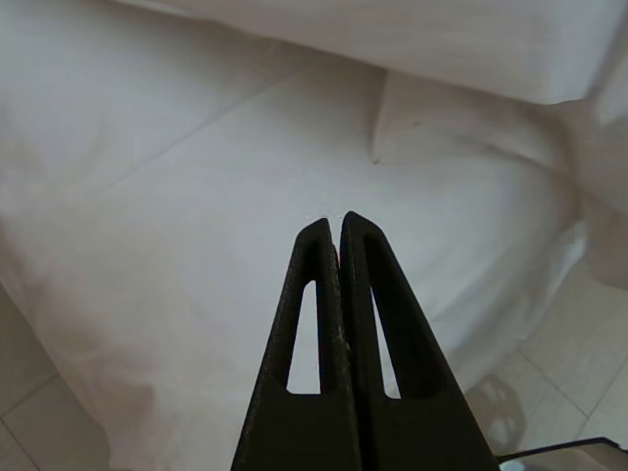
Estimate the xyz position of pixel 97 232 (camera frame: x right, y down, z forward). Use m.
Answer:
(-0.106, -0.002, 0.256)

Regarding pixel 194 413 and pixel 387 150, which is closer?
pixel 194 413

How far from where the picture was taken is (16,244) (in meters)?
0.252

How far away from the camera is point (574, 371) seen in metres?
0.857

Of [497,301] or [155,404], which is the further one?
[497,301]

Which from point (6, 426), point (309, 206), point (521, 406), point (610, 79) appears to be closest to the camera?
point (610, 79)

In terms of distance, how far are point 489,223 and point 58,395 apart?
0.620 metres

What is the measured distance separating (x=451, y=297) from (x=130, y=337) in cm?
16.9

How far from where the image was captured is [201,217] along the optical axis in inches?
10.50

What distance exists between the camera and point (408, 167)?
305mm

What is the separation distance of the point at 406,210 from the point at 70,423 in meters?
0.583

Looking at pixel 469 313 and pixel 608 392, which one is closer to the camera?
pixel 469 313

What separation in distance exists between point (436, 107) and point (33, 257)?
22.4 cm

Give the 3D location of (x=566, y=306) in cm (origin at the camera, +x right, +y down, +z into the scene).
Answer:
(43.1, 12.1, 90.5)

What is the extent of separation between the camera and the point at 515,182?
312mm

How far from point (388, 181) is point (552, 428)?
689 mm

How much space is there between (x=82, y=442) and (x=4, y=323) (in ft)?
0.655

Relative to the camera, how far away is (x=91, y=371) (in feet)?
0.801

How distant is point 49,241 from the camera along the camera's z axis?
0.825 ft

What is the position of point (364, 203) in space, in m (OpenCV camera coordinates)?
(0.028, -0.018, 0.292)

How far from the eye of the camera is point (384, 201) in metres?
0.294

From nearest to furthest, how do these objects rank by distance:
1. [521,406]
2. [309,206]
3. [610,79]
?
[610,79] → [309,206] → [521,406]

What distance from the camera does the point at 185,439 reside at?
222 millimetres
